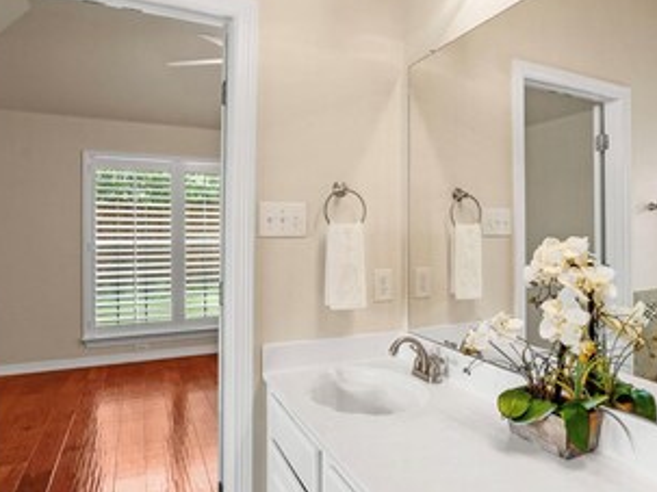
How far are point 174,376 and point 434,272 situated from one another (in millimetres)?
3618

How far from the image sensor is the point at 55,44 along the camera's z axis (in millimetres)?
3847

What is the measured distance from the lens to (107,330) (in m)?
5.29

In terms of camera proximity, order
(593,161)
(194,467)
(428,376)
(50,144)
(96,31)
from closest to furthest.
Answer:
(593,161)
(428,376)
(194,467)
(96,31)
(50,144)

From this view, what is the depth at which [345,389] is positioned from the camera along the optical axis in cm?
176

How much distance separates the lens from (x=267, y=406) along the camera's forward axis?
176cm

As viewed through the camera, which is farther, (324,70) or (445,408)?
(324,70)

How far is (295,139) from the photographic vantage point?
185cm

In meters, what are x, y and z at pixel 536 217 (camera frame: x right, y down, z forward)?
(0.57, -0.08, 1.34)

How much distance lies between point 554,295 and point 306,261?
90 centimetres

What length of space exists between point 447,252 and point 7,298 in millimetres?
4439

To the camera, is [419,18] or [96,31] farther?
[96,31]

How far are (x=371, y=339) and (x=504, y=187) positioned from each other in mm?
752

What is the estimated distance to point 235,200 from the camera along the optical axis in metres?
1.77

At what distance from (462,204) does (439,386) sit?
585 mm

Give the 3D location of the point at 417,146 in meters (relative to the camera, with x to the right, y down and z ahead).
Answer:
(0.34, -0.36, 1.92)

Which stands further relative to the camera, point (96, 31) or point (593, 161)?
point (96, 31)

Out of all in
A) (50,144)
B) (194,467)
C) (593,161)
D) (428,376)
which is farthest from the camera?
(50,144)

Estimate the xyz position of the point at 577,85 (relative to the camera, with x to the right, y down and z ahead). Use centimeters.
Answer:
(62, -39, 122)

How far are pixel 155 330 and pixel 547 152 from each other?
4788mm

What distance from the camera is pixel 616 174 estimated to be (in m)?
1.10

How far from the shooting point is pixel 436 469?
1.00 metres

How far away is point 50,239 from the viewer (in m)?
5.15
